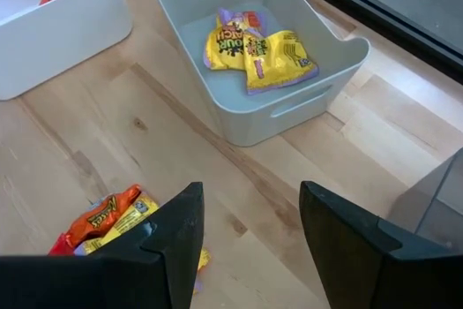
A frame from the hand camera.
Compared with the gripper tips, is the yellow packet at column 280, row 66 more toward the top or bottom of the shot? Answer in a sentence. The yellow packet at column 280, row 66 is nearer the top of the shot than the gripper tips.
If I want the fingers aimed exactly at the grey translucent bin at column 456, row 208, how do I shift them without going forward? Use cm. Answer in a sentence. Correction is 18.8cm right and 8.3cm down.
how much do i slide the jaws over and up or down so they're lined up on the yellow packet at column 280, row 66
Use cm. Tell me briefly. 3.8cm right and 3.1cm up, roughly.
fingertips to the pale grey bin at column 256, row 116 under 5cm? no
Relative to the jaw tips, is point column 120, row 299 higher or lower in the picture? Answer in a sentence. In the picture, point column 120, row 299 appears lower than the jaw tips.
